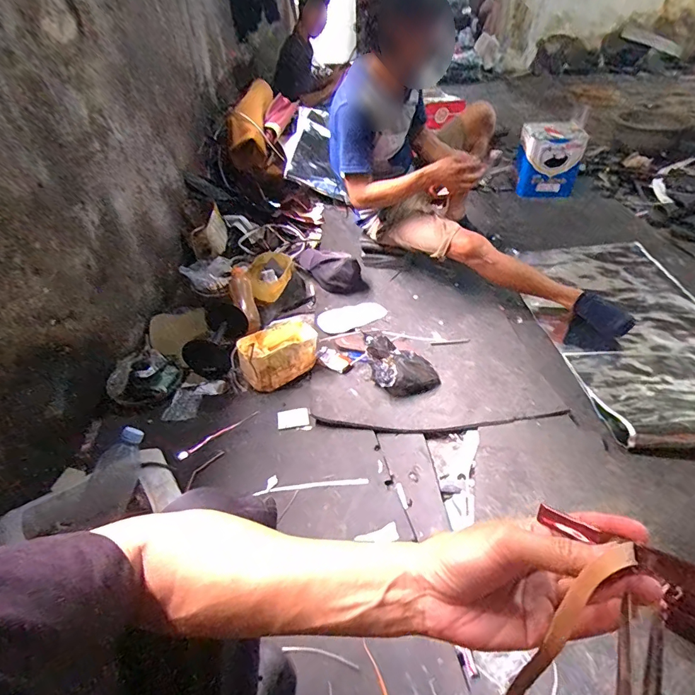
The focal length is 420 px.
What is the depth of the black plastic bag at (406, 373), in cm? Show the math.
Edge pixels: (371, 373), (438, 374)
True size ≈ 17.6 cm
Size in pixels = √((438 - 371)² + (374 - 373)²) = 67 px
Depth = focal length × true size / size in pixels = 420 × 17.6 / 67 = 110.3 cm
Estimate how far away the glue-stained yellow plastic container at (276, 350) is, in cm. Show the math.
Edge pixels: (240, 370), (317, 336)
True size ≈ 22.1 cm
Size in pixels = √((317 - 240)² + (370 - 336)²) = 84 px
Depth = focal length × true size / size in pixels = 420 × 22.1 / 84 = 110.5 cm
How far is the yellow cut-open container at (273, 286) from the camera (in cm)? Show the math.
Edge pixels: (270, 251), (270, 303)
True size ≈ 17.7 cm
Size in pixels = 303 - 251 = 52 px
Depth = focal length × true size / size in pixels = 420 × 17.7 / 52 = 143.0 cm
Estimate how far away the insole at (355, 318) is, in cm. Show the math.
Edge pixels: (317, 325), (387, 310)
True size ≈ 23.0 cm
Size in pixels = √((387 - 317)² + (325 - 310)²) = 72 px
Depth = focal length × true size / size in pixels = 420 × 23.0 / 72 = 134.2 cm
